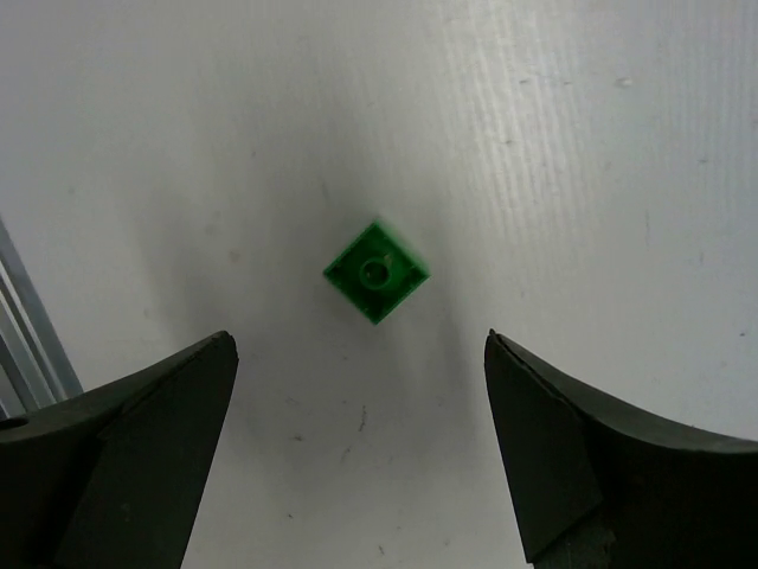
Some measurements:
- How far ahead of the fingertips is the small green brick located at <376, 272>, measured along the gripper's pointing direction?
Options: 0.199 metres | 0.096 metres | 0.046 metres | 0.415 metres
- 0.046 metres
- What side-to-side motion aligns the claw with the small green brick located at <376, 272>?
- Right by 0.005 metres
